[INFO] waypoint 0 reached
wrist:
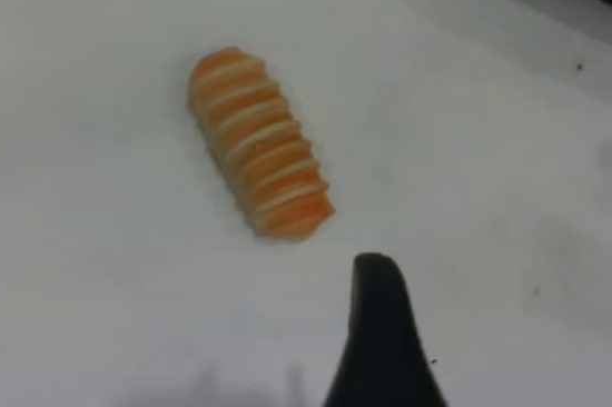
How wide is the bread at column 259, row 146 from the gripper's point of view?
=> approx. 6.6 centimeters
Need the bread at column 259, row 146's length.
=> approx. 14.7 centimeters
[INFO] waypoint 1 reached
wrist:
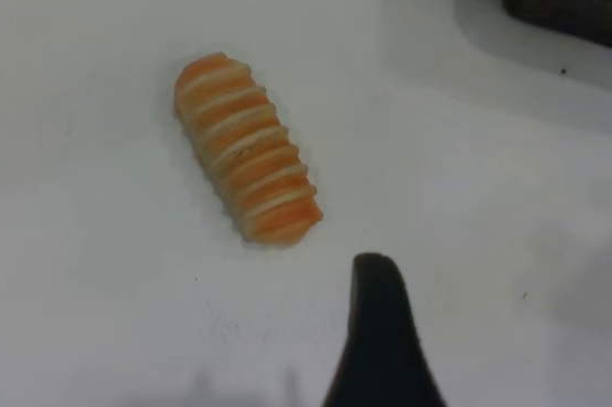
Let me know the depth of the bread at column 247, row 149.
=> approx. 45.9 centimeters
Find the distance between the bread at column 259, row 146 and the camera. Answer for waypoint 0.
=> approx. 45.9 centimeters
